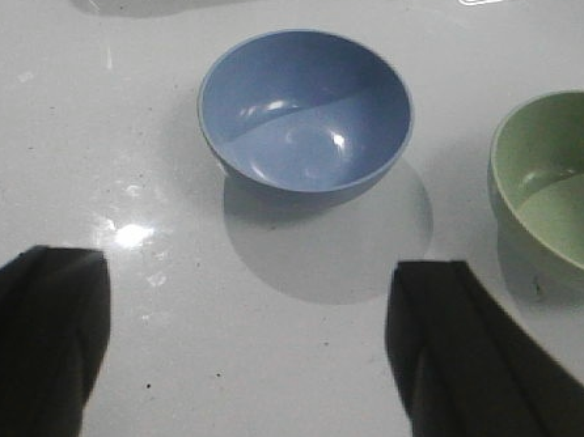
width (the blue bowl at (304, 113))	0.131 m
